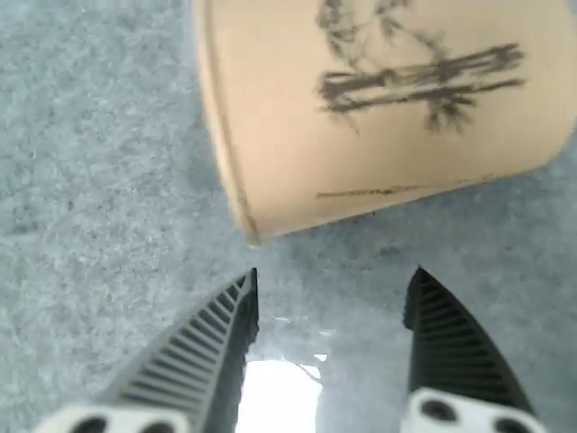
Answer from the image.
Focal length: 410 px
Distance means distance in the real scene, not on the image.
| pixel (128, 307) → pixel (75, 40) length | 114mm |
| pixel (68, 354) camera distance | 174mm |
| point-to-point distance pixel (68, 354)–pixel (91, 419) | 120mm |
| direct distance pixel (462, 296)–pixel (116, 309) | 138mm |
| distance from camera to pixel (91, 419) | 72mm |
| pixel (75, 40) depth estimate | 171mm |
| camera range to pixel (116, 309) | 171mm |
